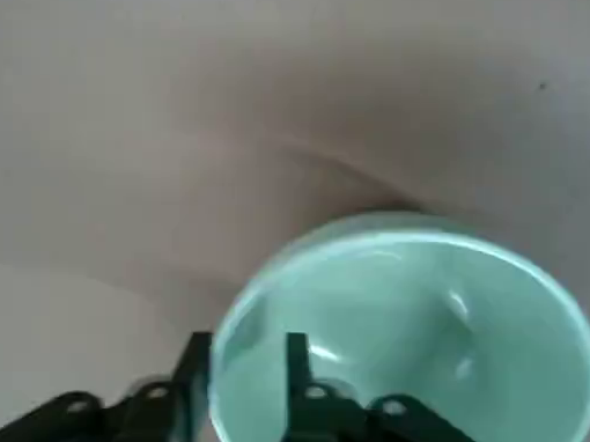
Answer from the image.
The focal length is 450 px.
Depth-wise, along the approach, the small sage-green bowl at pixel (433, 325) lies in front of the fingers by 2.5 cm.
To be in line with the small sage-green bowl at pixel (433, 325), the fingertips should slide 7.2 cm to the right.
